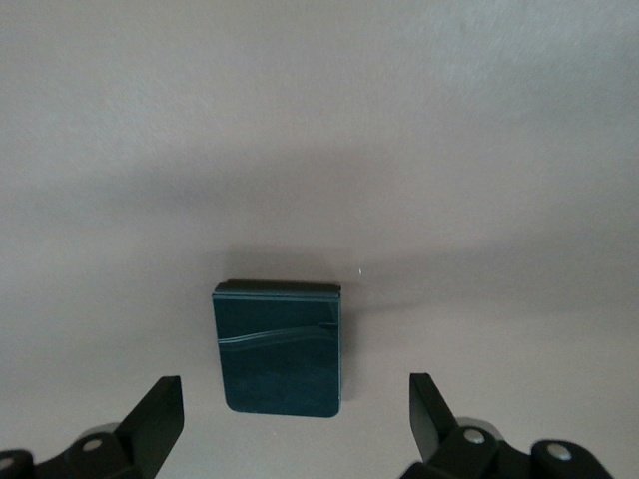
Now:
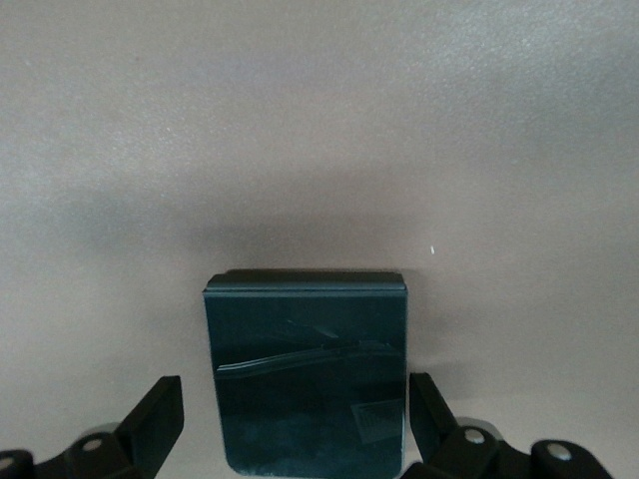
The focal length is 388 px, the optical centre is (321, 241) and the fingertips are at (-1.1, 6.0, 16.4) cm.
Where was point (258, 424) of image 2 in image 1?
[247, 379]
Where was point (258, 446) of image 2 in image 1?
[247, 393]
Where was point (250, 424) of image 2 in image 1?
[241, 379]
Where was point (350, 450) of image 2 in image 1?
[306, 397]
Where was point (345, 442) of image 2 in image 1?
[303, 392]
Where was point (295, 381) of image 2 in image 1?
[271, 353]
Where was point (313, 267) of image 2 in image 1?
[284, 280]
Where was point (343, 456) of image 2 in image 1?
[302, 401]
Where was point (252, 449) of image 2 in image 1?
[243, 395]
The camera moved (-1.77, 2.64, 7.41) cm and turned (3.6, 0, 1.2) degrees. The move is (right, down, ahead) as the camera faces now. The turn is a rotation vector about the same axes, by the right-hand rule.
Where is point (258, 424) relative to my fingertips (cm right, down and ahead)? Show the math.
Same point in image 1: (247, 379)
Lens distortion: small
Corrected for the turn = (247, 379) rotated by (-3.6, 0, -1.2) degrees = (248, 409)
Parallax in y = 409 - 424 = -15 px
Pixels from centre = 409 - 241 = 168 px
Depth = (focal length * move down - pixels from centre * move ahead) / parallax = (388 * 2.64 - 168 * 7.41) / (-15) = (1024.32 - 1244.88) / (-15) = -220.56 / (-15) = 14.7 cm
Right of the camera = (x - centre x) * depth / focal length = (258 - 321) * 14.7 / 388 = -2.4 cm
Down from the camera = (y - centre y) * depth / focal length = (424 - 241) * 14.7 / 388 = 6.9 cm
From the fingertips = (right, down, depth) - fingertips = (-2.4, 6.9, 14.7) - (-1.1, 6.0, 16.4) = (-1.3, 0.9, -1.7) cm
Is that point where the fingertips would close? yes
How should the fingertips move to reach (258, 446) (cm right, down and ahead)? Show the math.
Same point in image 1: (247, 393)
Lens distortion: small
Corrected for the turn = (247, 393) rotated by (-3.6, 0, -1.2) degrees = (249, 423)
Parallax in y = 423 - 446 = -23 px
Pixels from centre = 423 - 241 = 182 px
Depth = (focal length * move down - pixels from centre * move ahead) / parallax = (388 * 2.64 - 182 * 7.41) / (-23) = (1024.32 - 1348.62) / (-23) = -324.3 / (-23) = 14.1 cm
Right of the camera ~ -2.4 cm
Down from the camera ~ 7.6 cm
From the fingertips = (right, down, depth) - fingertips = (-2.4, 7.6, 14.1) - (-1.1, 6.0, 16.4) = (-1.3, 1.6, -2.3) cm
Is that point where the fingertips would close? maybe
